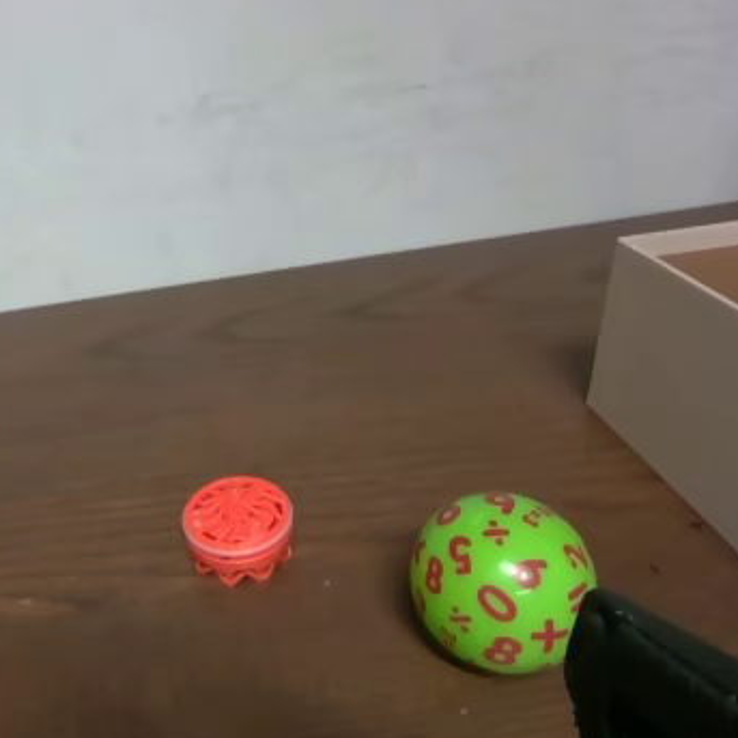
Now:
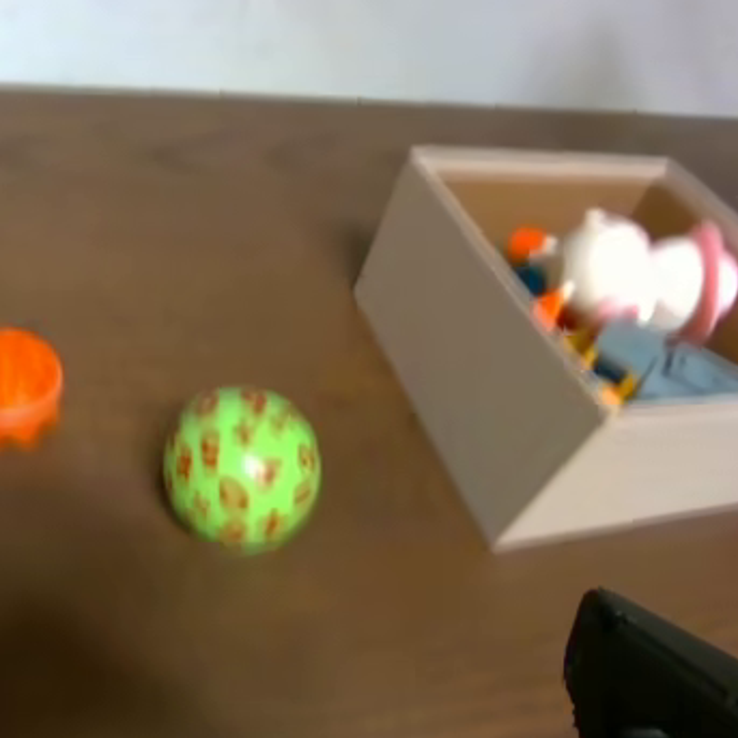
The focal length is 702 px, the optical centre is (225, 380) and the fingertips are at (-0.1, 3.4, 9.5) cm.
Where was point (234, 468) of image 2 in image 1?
[493, 574]
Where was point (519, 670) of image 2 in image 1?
out of view
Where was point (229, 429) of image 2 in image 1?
[479, 533]
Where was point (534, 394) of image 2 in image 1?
out of view
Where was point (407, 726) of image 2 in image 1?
out of view
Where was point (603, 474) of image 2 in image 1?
out of view
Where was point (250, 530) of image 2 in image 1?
[525, 648]
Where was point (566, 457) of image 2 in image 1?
out of view
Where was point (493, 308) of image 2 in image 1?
out of view
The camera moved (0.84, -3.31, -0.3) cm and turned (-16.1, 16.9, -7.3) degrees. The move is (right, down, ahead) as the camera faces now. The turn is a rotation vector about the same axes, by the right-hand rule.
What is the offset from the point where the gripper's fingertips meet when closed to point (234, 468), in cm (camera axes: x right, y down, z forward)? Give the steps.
In image 1: (493, 574)
Lens distortion: small
With the camera's turn undone = (493, 574) rotated by (16.1, -16.9, 7.3) degrees = (256, 383)
Parallax in y = 383 - 468 = -85 px
Pixels from centre = 383 - 380 = 3 px
Depth = (focal length * move down - pixels from centre * move ahead) / parallax = (702 * (-3.31) - 3 * (-0.3)) / (-85) = (-2323.62 - (-0.9)) / (-85) = -2322.72 / (-85) = 27.3 cm
Right of the camera = (x - centre x) * depth / focal length = (234 - 225) * 27.3 / 702 = 0.4 cm
Down from the camera = (y - centre y) * depth / focal length = (468 - 380) * 27.3 / 702 = 3.4 cm
Offset = (right, down, depth) - fingertips = (0.4, 3.4, 27.3) - (-0.1, 3.4, 9.5) = (0.5, 0.0, 17.8) cm
Would the fingertips close on that exact spot? no
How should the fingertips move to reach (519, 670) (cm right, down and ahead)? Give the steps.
In image 1: out of view, so can't triangulate
Depth by eye: about 29.1 cm
Right of the camera: about 12.3 cm
Down from the camera: about 12.2 cm
Offset = (right, down, depth) - fingertips = (12.3, 12.2, 29.1) - (-0.1, 3.4, 9.5) = (12.4, 8.8, 19.6) cm
Would the fingertips close on that exact spot? no
